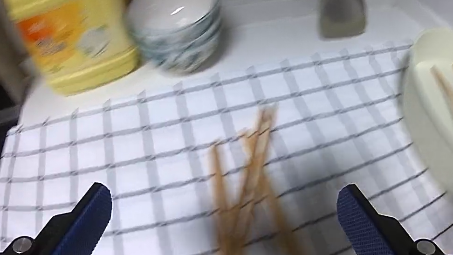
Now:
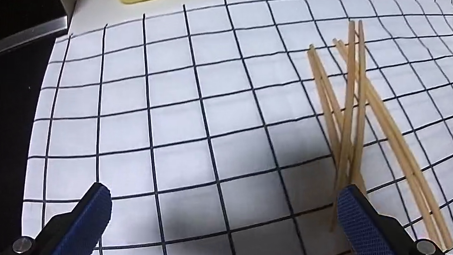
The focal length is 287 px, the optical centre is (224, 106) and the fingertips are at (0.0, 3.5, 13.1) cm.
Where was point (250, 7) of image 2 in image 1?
[165, 100]
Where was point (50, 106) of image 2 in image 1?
[5, 194]
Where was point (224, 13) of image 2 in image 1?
[143, 107]
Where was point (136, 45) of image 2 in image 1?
[70, 142]
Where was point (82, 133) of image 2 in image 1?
[29, 223]
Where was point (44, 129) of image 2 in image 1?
[1, 217]
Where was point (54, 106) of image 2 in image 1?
[9, 195]
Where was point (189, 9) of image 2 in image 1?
[114, 104]
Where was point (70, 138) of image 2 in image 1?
[21, 228]
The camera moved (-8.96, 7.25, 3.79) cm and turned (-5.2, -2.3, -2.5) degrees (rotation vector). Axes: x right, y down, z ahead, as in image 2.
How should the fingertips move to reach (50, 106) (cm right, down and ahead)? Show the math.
In image 1: (5, 194)
Lens distortion: too large to triangulate
Depth by eye: about 23.9 cm
Right of the camera: about -16.8 cm
Down from the camera: about 0.0 cm
From the fingertips = (right, down, depth) - fingertips = (-16.8, 0.0, 23.9) - (0.0, 3.5, 13.1) = (-16.8, -3.5, 10.8) cm
Would closing now pinch that exact spot? no
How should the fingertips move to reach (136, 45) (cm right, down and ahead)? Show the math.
In image 1: (70, 142)
Lens distortion: too large to triangulate
Depth by eye: about 28.8 cm
Right of the camera: about -9.3 cm
Down from the camera: about -6.4 cm
From the fingertips = (right, down, depth) - fingertips = (-9.3, -6.4, 28.8) - (0.0, 3.5, 13.1) = (-9.3, -9.9, 15.7) cm
Would closing now pinch that exact spot? no
